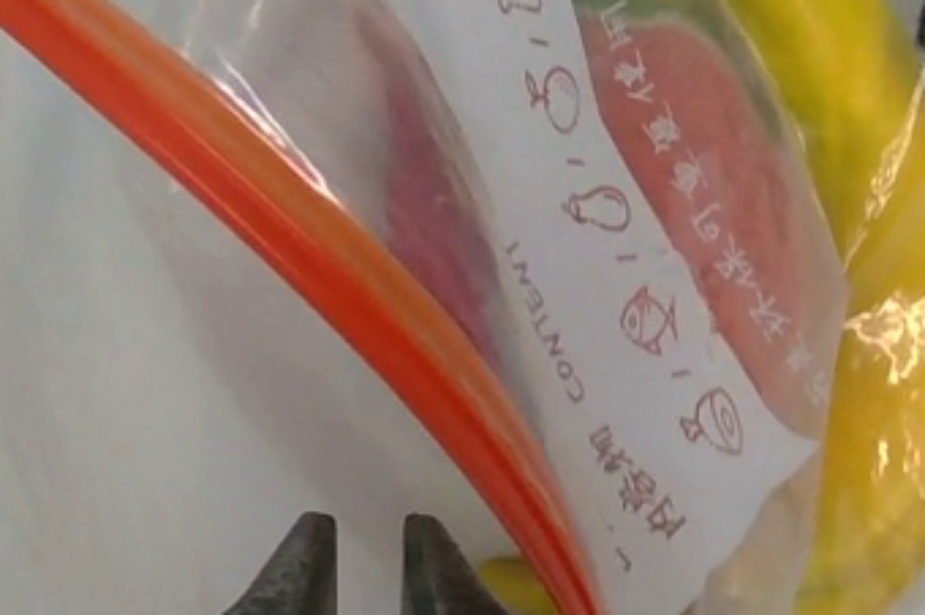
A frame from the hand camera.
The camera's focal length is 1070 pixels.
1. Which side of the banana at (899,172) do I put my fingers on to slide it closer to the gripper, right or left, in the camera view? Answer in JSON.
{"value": "right"}
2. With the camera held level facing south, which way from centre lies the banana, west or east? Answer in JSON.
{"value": "west"}
